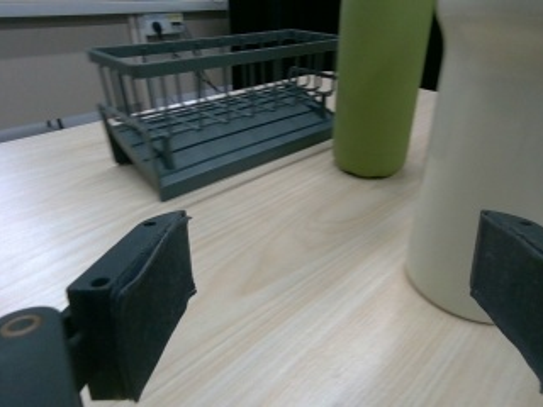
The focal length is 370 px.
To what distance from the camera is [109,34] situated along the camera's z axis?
1.471 m

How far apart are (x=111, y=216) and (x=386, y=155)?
0.227 m

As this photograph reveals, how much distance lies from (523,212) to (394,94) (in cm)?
16.6

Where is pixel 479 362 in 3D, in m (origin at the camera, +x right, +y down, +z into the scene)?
(0.099, 0.076, 0.167)

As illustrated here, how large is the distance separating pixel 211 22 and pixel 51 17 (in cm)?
63.6

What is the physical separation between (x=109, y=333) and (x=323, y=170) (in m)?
0.296

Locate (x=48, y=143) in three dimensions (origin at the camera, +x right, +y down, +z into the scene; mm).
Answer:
(-241, -65, 419)

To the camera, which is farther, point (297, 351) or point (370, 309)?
point (370, 309)

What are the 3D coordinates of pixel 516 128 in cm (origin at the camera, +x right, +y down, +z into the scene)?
(9.4, -2.9, 13.3)

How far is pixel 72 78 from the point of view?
4.758 ft

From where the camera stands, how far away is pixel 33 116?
55.73 inches

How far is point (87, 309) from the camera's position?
0.066 metres

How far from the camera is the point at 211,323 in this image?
0.638ft

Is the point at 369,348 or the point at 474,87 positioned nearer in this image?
the point at 474,87

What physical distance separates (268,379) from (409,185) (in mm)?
221

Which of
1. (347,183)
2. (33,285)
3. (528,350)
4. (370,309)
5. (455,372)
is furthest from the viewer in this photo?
(347,183)

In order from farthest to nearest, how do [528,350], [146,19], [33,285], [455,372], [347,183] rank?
[146,19] > [347,183] > [33,285] > [455,372] > [528,350]

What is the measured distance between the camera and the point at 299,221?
0.274m

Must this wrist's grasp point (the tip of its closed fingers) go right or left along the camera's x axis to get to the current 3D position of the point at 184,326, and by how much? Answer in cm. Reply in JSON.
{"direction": "left", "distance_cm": 6.3}

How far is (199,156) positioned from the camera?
1.068 feet

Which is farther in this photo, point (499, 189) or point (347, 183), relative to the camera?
point (347, 183)

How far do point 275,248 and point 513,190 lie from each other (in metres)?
0.146

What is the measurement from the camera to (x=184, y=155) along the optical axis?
0.327 meters

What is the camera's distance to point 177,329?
0.191 metres

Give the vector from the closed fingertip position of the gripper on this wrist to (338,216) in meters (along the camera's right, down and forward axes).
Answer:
(0.033, 0.002, 0.167)

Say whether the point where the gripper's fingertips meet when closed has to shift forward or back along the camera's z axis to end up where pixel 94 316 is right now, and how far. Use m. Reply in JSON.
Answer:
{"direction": "back", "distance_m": 0.046}

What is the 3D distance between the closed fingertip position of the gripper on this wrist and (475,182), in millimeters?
82
